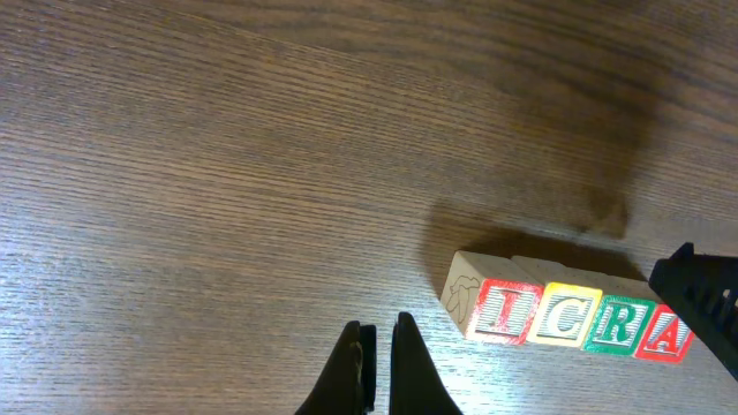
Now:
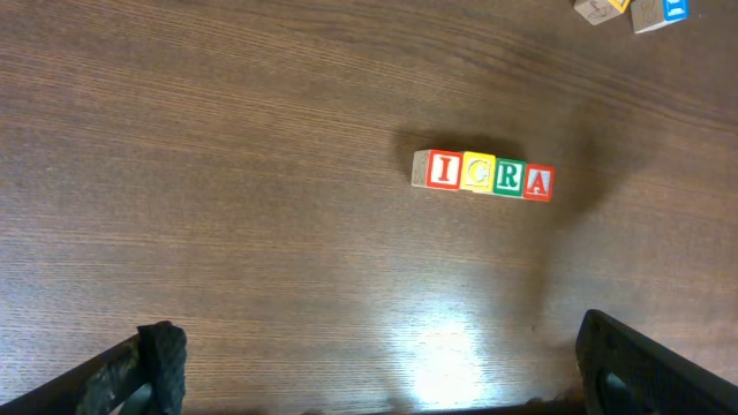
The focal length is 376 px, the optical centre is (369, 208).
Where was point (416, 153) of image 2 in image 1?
[457, 261]
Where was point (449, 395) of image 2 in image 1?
out of view
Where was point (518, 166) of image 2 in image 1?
[640, 308]
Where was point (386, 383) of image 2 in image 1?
out of view
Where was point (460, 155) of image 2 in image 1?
[539, 288]
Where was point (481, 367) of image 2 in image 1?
out of view
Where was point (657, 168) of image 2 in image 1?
out of view
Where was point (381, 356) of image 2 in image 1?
out of view
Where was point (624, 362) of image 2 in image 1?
on the gripper
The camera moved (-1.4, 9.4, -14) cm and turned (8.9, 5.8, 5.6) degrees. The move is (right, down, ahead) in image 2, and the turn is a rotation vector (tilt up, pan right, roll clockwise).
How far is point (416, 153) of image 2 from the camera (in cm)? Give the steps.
In image 1: (457, 261)
Lens distortion: small
With the camera's turn undone = (457, 261) rotated by (-8.9, -5.8, -5.6) degrees = (428, 313)
Shift in y = 313 − 153 = 160 px
Pixels from centre = 313 − 208 = 105 px
Depth = (focal length × move down − pixels from centre × move ahead) / shift = (376 × 9.4 − 105 × (-14)) / 160 = (3534.4 − (-1470)) / 160 = 5004.4 / 160 = 31.3 cm
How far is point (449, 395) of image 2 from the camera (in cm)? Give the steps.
In image 1: out of view, so can't triangulate
Estimated depth ≈ 35.1 cm
